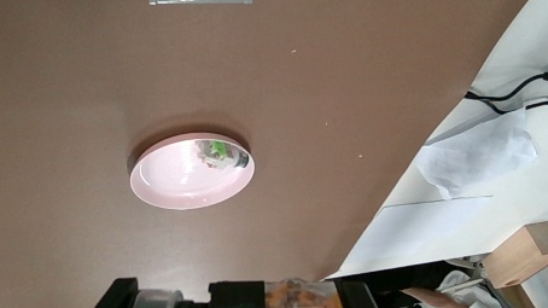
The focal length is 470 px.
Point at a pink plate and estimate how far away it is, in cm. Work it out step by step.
Pixel: (191, 170)
Opposite edges: (131, 181), (252, 160)
Size in the image = sqrt((252 - 131)**2 + (181 - 160)**2) = 123 px
Real size ~ 17.7 cm
Distance from the camera = focal length * real size / size in the image = 470 * 17.7 / 123 = 67.6 cm
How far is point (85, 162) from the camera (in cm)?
63.6
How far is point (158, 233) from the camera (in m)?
0.847
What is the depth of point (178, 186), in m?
0.721
